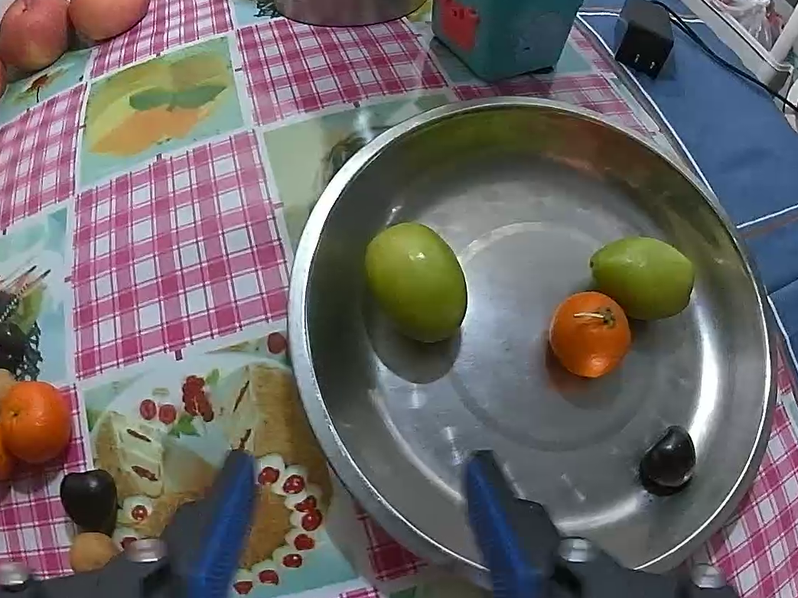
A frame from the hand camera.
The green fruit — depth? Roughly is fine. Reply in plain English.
Measured from the camera, the green fruit is 7in away.
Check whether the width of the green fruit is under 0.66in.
No
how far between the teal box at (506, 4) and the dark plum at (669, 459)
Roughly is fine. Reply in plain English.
The real-world distance between the teal box and the dark plum is approximately 10in.
